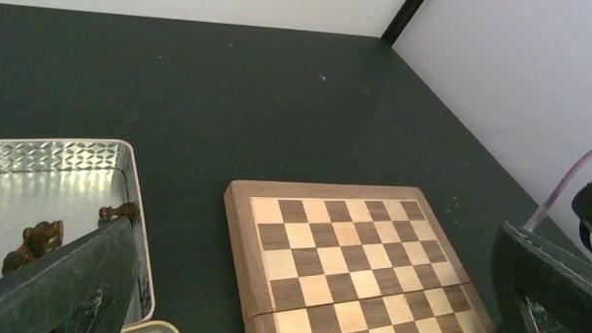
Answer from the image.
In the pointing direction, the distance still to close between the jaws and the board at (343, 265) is 9.0 inches.
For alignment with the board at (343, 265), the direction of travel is right.
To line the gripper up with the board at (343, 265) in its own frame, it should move 1.1 inches to the right and 9.9 inches down.
